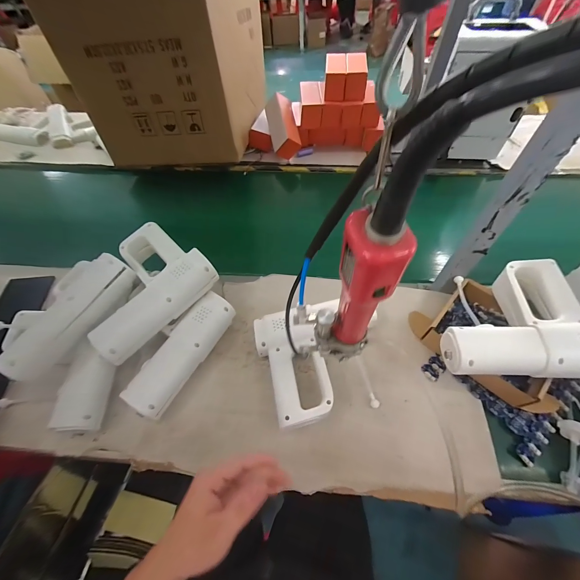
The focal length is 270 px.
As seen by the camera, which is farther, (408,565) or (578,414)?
(408,565)

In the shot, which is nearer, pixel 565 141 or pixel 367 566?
pixel 565 141

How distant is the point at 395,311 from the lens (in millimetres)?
524

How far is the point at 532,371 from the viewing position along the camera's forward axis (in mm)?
360

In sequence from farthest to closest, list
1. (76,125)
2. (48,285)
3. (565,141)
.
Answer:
(76,125), (48,285), (565,141)

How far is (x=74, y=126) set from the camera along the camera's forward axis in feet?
4.053

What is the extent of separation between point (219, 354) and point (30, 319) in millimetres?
324

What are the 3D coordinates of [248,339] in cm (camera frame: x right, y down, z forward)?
(-7.6, 9.2, 50.7)

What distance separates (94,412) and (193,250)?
0.933 ft

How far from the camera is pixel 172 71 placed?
63.6 cm

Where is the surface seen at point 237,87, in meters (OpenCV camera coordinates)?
(-0.144, -0.550, 0.746)

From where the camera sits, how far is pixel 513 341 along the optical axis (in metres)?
0.368

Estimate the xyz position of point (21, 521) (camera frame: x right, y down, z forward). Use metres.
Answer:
(-0.634, 0.547, 0.649)

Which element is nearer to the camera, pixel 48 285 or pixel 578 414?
pixel 578 414

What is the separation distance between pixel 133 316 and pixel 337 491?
39.2 centimetres

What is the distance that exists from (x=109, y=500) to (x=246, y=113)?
4.205 ft

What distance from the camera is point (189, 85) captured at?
2.131 ft

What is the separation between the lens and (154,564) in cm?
26.6

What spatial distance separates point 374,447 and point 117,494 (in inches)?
35.80

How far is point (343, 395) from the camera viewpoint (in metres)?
0.449

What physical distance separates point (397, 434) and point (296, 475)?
167 millimetres

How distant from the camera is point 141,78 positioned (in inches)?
26.04

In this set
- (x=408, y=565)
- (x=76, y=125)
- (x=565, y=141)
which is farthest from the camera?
(x=76, y=125)
